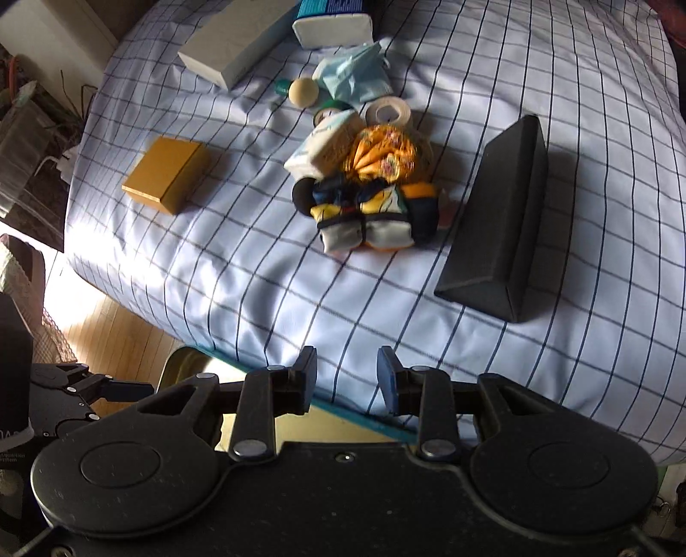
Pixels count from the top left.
How far is the point at (615, 300) away from the bed at (557, 214)? (in m)

0.092 m

Of the two, the point at (585, 88) and the point at (444, 446), which is closest to the camera?

the point at (444, 446)

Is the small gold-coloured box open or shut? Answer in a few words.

It is shut.

Is the bed at (557, 214) or the point at (615, 300) the nearer one?

the point at (615, 300)

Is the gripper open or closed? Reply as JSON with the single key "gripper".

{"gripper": "open"}

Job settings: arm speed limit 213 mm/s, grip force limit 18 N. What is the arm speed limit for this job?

213 mm/s

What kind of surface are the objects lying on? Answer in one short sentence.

They are lying on a white cloth with a dark grid pattern.

